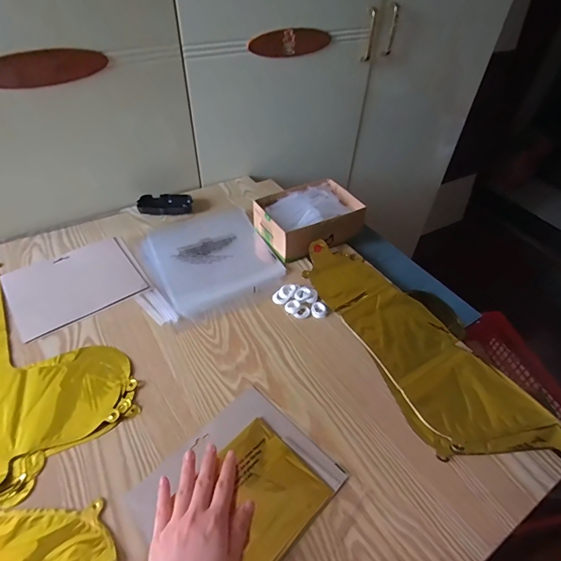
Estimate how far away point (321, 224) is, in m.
0.66
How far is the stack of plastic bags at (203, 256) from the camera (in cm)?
68.4
